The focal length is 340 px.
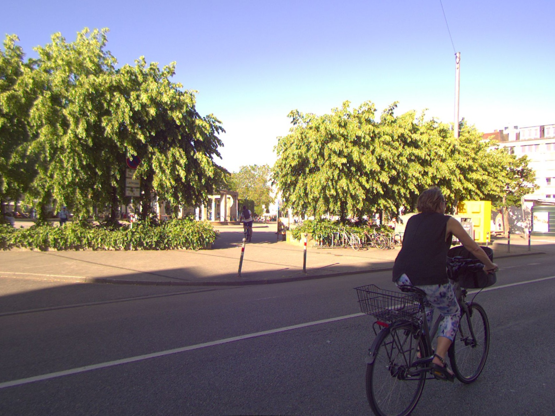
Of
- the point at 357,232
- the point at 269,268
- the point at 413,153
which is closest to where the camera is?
the point at 269,268

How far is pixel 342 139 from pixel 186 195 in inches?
309

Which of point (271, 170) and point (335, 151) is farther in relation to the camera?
point (271, 170)

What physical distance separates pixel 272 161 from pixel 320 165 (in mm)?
3602

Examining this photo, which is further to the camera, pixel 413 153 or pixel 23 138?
pixel 413 153

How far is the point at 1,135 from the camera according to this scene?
36.6 feet

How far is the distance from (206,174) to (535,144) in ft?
254

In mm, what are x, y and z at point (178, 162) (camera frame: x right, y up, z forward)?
(-3902, 1742, 13316)

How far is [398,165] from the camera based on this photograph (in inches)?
673

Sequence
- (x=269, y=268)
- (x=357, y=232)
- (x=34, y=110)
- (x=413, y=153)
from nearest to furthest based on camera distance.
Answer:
(x=269, y=268)
(x=34, y=110)
(x=357, y=232)
(x=413, y=153)

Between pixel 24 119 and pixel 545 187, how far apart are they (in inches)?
3258

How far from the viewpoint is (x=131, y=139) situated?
1252 centimetres

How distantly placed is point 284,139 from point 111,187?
28.4 feet

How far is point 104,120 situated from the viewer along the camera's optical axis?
11612mm

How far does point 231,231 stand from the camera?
2385cm

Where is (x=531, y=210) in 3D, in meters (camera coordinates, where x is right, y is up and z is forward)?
(23.47, -0.28, 32.97)

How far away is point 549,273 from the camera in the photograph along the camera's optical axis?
383 inches

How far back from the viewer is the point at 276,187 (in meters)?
17.8

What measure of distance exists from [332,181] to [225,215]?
2653 cm

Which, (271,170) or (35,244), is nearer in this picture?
(35,244)

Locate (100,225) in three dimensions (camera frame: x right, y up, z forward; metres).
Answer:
(-7.19, -0.67, 13.45)

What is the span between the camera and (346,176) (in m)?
16.3

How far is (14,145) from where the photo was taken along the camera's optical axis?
36.3ft
